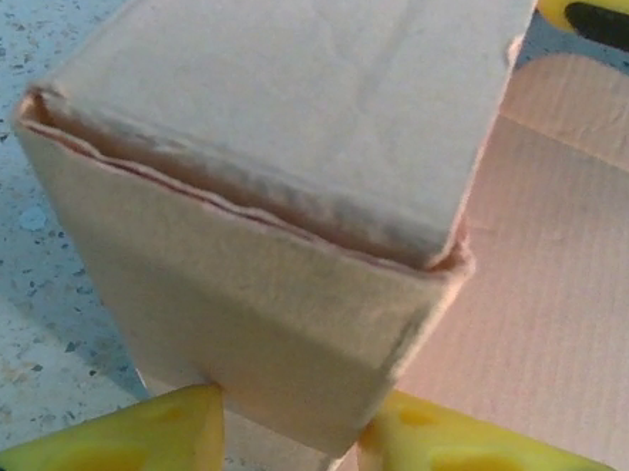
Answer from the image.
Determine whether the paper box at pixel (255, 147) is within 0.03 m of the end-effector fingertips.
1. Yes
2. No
2

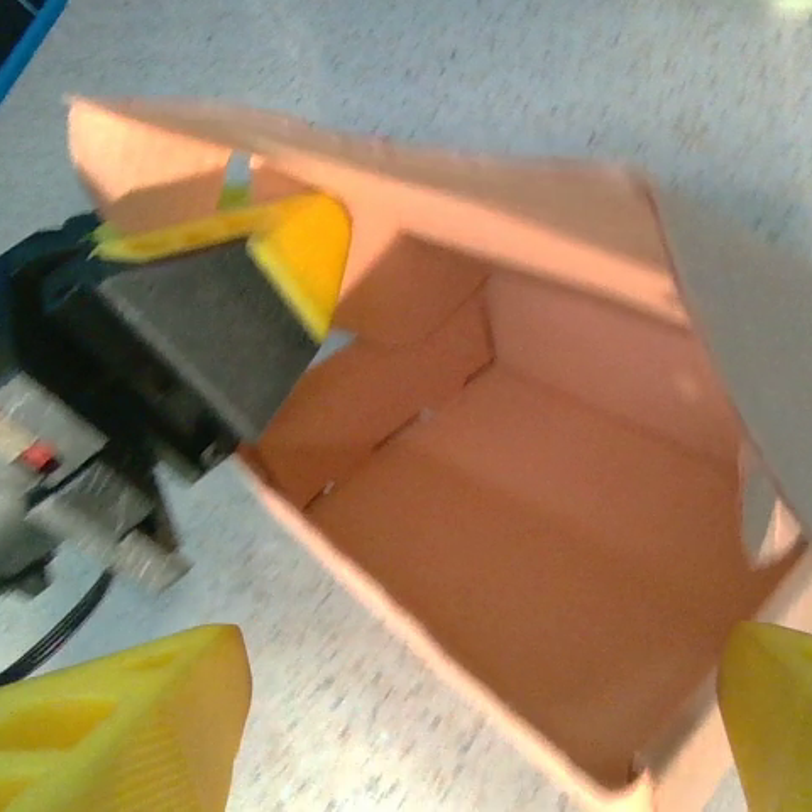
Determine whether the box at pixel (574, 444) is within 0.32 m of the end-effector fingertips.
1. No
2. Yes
2

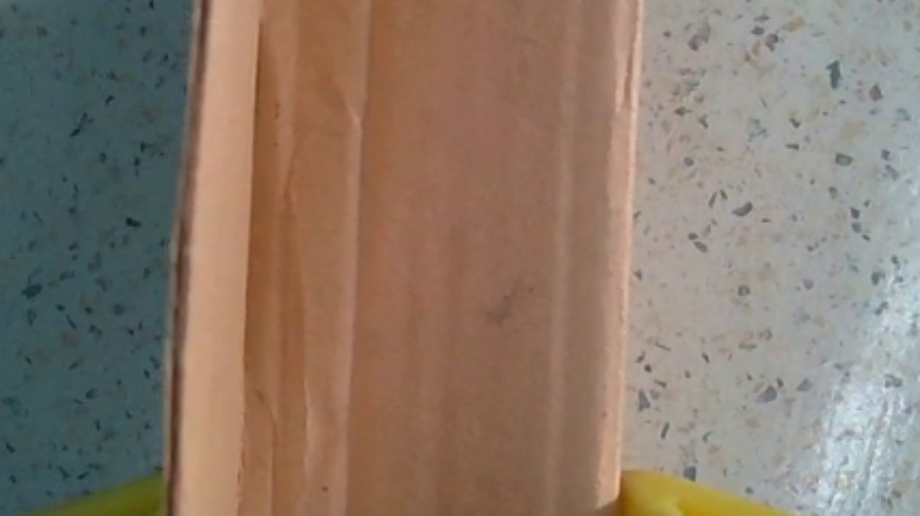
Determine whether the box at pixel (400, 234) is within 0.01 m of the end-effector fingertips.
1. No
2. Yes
1

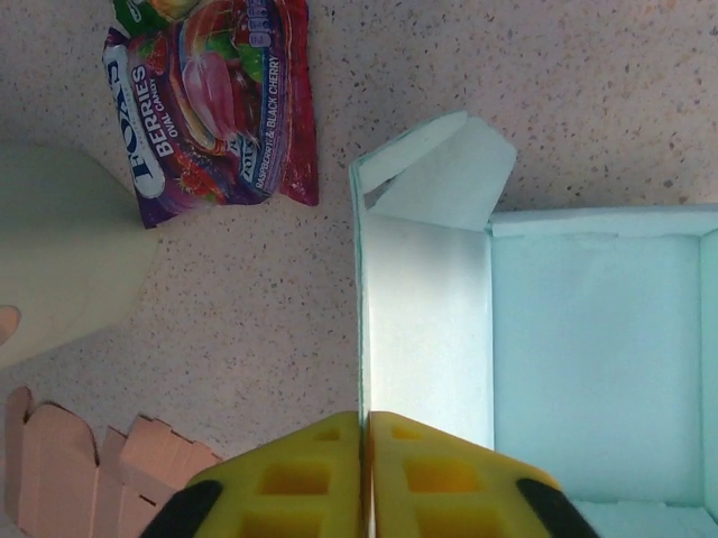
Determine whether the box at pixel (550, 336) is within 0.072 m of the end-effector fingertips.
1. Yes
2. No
2

